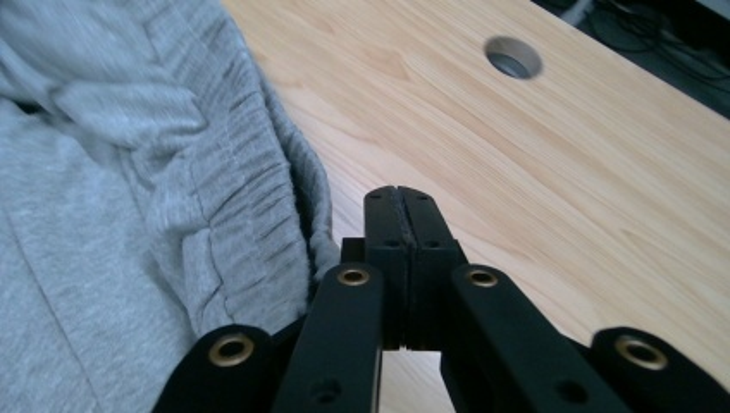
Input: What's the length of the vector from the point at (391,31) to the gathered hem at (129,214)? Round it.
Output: Around 0.22 meters.
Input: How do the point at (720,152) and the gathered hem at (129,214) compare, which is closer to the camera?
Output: The gathered hem at (129,214).
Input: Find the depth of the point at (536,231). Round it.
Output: Around 0.23 meters.
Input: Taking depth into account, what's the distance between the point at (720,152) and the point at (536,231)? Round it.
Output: Around 0.20 meters.
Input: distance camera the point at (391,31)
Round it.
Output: Around 0.29 meters.
